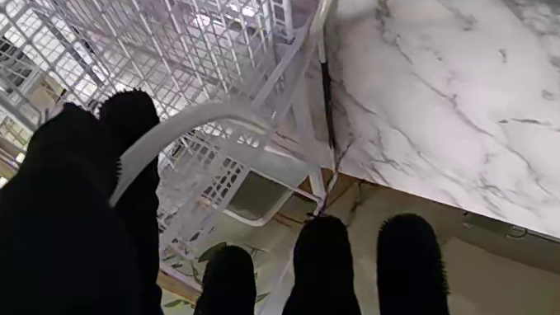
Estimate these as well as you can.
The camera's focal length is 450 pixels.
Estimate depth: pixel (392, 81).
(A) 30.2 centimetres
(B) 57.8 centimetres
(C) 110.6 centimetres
(A) 30.2 centimetres
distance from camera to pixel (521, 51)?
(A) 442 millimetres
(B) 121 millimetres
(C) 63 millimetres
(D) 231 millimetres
(D) 231 millimetres
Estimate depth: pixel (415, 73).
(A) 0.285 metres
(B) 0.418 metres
(A) 0.285 metres
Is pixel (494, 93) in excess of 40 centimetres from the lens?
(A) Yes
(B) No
(B) No
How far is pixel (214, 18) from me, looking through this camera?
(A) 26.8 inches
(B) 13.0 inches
(B) 13.0 inches
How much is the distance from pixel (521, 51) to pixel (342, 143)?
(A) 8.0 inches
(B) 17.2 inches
(A) 8.0 inches
